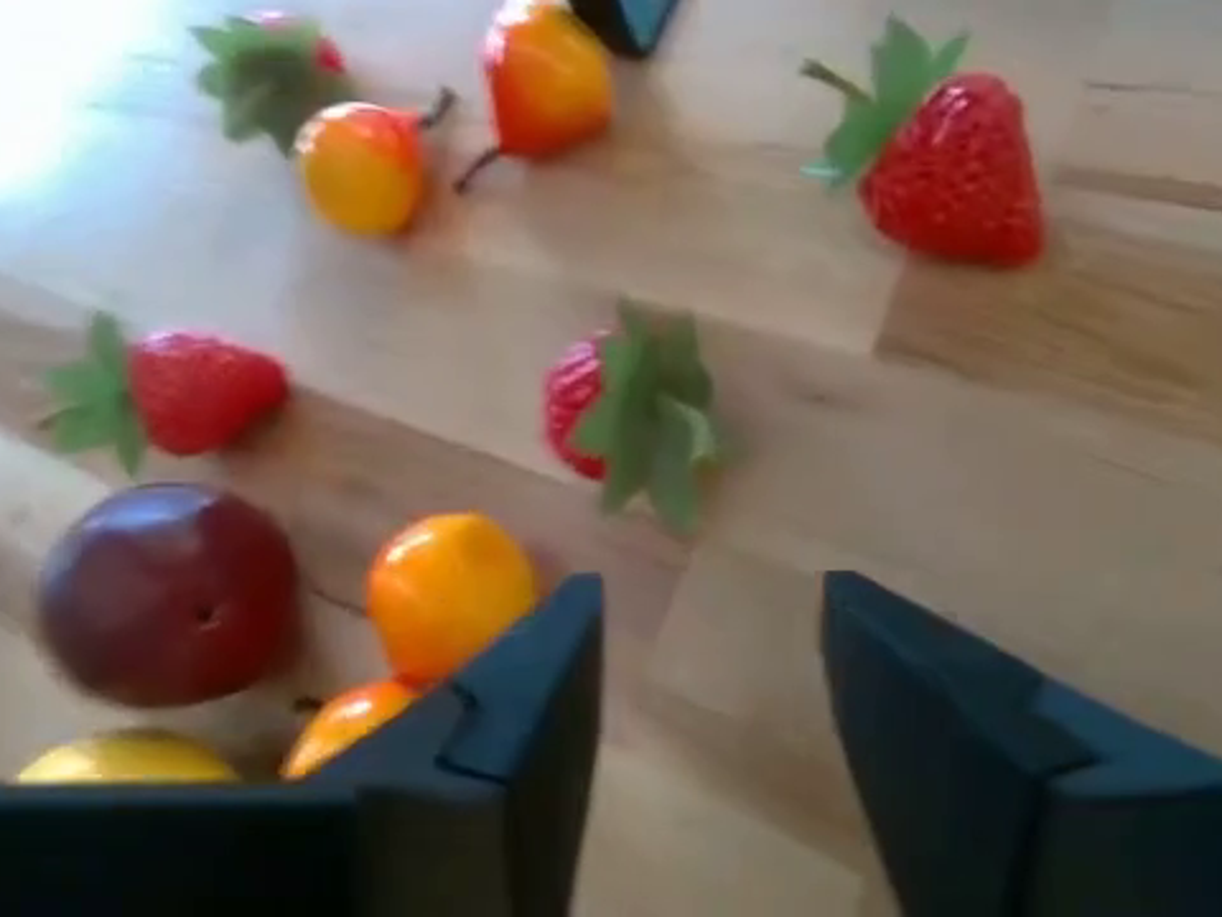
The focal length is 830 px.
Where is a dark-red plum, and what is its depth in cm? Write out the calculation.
Pixel: (164, 592)
Endpoints: (166, 482), (166, 706)
Span in pixels = 706 - 482 = 224 px
Actual span ≈ 4.4 cm
Distance from the camera = focal length · actual span / span in pixels = 830 · 4.4 / 224 = 16.3 cm
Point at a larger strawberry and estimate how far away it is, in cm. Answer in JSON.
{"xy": [950, 159], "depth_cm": 14.2}
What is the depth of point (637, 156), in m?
0.197
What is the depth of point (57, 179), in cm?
27.6
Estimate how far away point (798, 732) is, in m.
0.146
